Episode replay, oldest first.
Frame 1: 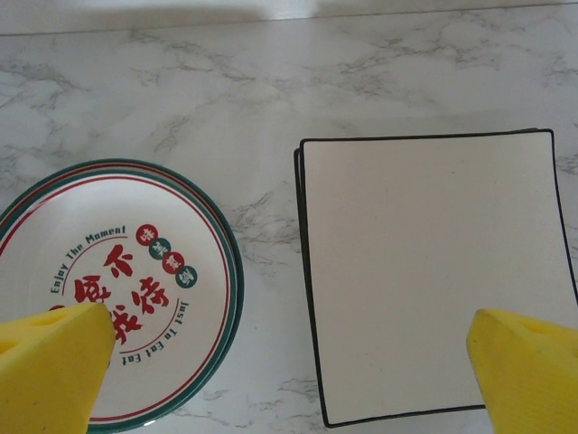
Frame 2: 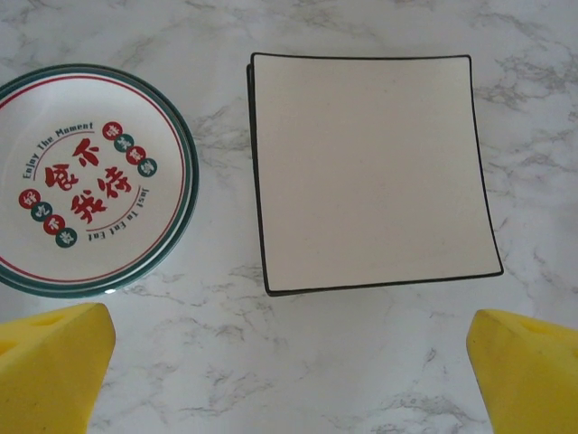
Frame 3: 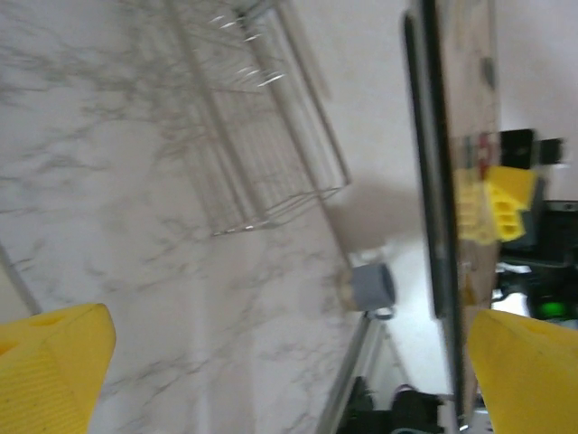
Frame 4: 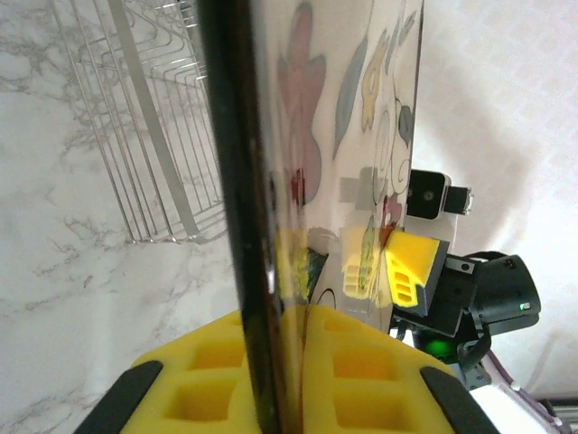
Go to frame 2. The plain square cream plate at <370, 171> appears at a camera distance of 0.337 metres.
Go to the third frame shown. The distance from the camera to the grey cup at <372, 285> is 0.678 metres.
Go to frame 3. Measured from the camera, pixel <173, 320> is 0.372 metres away.
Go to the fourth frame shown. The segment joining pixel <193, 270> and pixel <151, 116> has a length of 0.226 metres.
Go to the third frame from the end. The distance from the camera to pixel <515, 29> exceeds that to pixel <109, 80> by 0.100 metres.
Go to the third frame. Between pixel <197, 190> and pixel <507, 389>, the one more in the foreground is pixel <507, 389>.
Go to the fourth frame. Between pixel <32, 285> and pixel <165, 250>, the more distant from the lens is pixel <165, 250>.
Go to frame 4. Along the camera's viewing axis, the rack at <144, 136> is 0.471 metres out.
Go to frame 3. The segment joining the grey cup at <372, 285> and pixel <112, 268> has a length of 0.484 metres.
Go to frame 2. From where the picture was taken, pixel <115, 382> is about 0.299 metres away.
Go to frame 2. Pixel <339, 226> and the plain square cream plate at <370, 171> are 0.063 metres apart.
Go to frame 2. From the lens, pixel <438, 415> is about 0.323 metres away.
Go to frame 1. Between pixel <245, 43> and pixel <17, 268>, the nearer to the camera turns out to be pixel <17, 268>.
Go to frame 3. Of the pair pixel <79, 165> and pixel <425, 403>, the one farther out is pixel <425, 403>.
